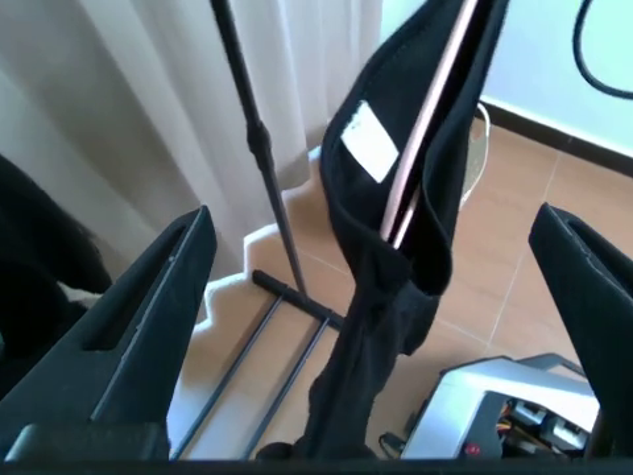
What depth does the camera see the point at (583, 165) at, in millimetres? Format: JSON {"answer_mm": 1489}
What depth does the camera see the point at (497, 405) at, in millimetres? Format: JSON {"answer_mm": 962}
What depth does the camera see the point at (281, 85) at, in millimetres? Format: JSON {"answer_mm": 1009}
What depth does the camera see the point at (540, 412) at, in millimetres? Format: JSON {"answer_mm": 990}
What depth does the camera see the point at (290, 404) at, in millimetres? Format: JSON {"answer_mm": 1220}
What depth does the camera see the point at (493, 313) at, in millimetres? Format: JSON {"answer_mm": 1289}
